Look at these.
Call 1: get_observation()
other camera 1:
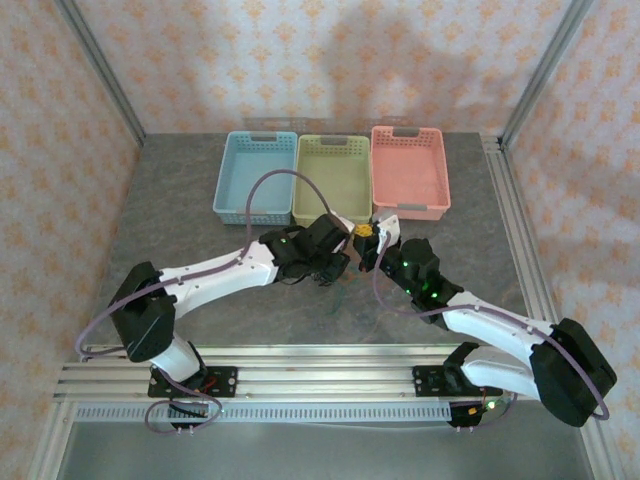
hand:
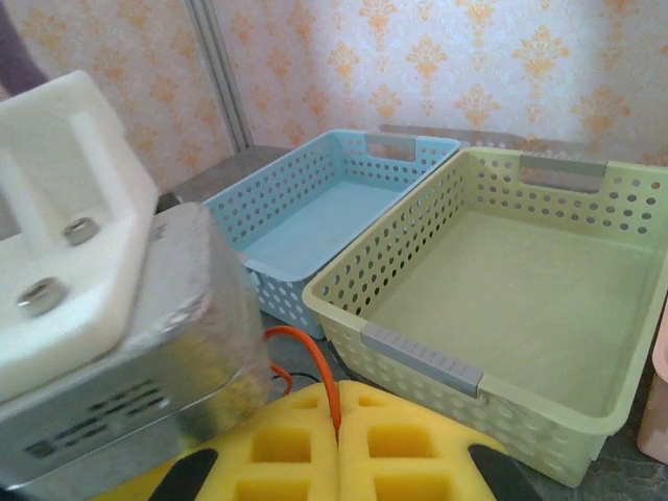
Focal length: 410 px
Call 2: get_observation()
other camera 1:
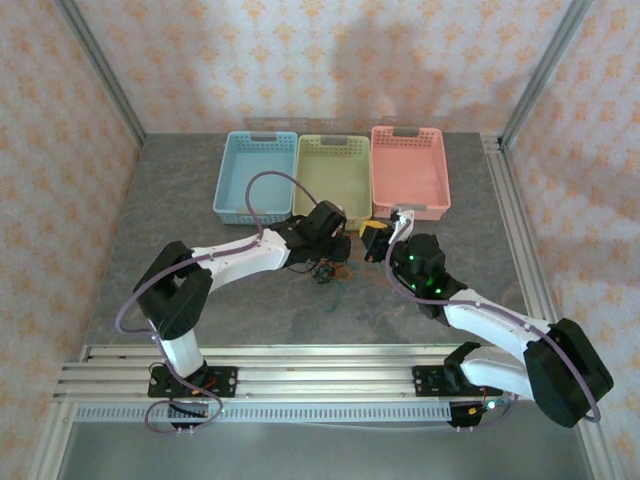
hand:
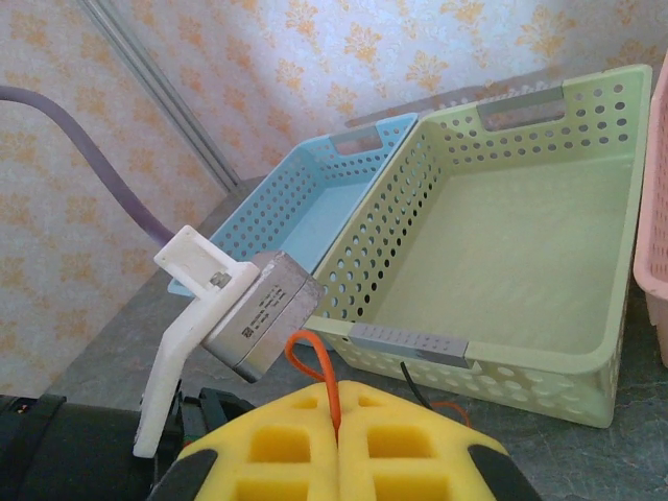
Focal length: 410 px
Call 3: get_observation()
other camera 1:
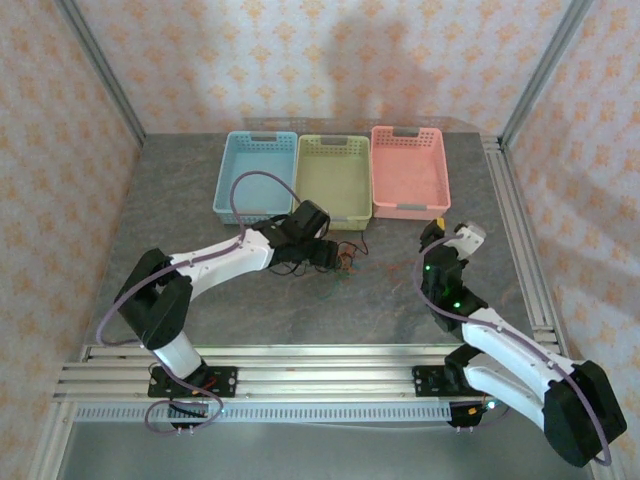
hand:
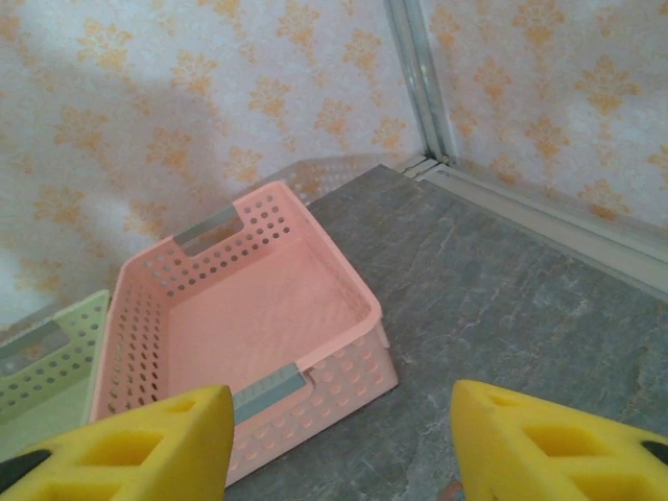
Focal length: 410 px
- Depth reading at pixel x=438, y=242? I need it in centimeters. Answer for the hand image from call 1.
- Somewhere near 45.9 centimeters.
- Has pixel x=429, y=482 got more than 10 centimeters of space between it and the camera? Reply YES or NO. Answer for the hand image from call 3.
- YES
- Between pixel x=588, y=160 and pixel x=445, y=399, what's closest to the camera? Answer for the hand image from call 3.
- Pixel x=445, y=399 is the nearer one.
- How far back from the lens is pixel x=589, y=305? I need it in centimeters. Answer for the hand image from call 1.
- It's about 34.9 centimeters away.
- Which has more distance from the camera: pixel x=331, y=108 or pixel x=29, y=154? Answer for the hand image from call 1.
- It's pixel x=331, y=108.
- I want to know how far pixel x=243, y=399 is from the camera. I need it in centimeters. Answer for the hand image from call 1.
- It's about 6.8 centimeters away.
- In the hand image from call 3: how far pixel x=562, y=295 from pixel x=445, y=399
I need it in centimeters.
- Best guess: 12.6 centimeters.
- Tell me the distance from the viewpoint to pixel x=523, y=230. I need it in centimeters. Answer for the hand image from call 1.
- I'd estimate 45.1 centimeters.
